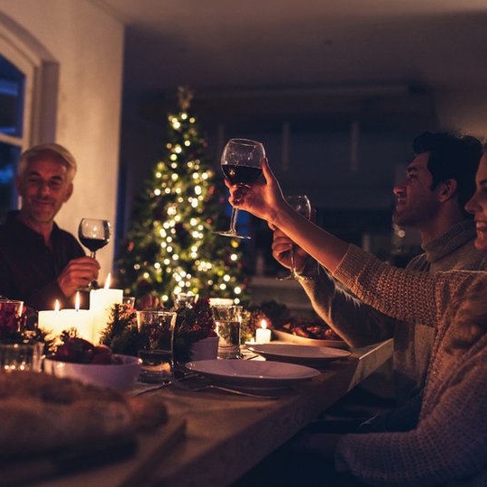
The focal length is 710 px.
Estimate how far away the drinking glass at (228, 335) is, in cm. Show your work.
Opposite edges: (226, 304), (228, 358)
Actual size ≈ 14.3 cm
Size in pixels = sqrt((228 - 226)^2 + (358 - 304)^2) = 54 px
Depth = focal length * actual size / size in pixels = 710 * 14.3 / 54 = 188.0 cm
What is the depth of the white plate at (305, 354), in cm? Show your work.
Opposite edges: (247, 347), (351, 355)
Actual size ≈ 27.6 cm
Size in pixels = sqrt((351 - 247)^2 + (355 - 347)^2) = 104 px
Depth = focal length * actual size / size in pixels = 710 * 27.6 / 104 = 188.4 cm
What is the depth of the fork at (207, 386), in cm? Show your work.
Opposite edges: (171, 383), (276, 395)
Actual size ≈ 21.6 cm
Size in pixels = sqrt((276 - 171)^2 + (395 - 383)^2) = 106 px
Depth = focal length * actual size / size in pixels = 710 * 21.6 / 106 = 144.7 cm
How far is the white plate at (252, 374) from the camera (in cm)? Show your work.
Opposite edges: (184, 366), (318, 375)
Actual size ≈ 28.3 cm
Size in pixels = sqrt((318 - 184)^2 + (375 - 366)^2) = 134 px
Depth = focal length * actual size / size in pixels = 710 * 28.3 / 134 = 149.9 cm
